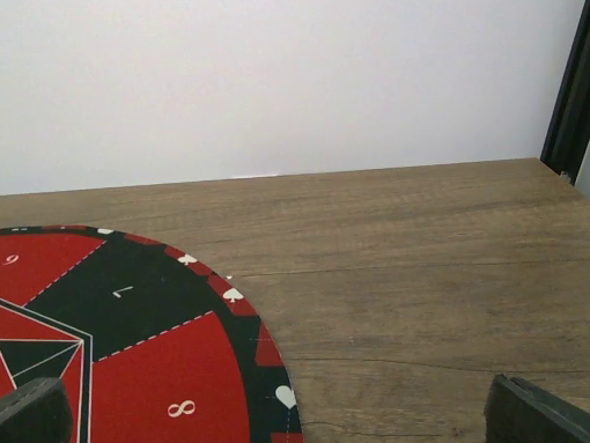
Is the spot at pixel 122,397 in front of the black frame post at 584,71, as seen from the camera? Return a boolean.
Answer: true
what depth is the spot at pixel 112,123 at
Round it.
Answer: 46 centimeters or so.
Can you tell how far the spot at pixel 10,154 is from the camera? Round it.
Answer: It's roughly 47 centimeters from the lens.
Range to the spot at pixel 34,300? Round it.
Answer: The camera is 30 centimeters from the spot at pixel 34,300.
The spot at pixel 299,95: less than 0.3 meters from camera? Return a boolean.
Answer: false
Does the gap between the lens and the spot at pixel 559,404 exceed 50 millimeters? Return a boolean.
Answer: true
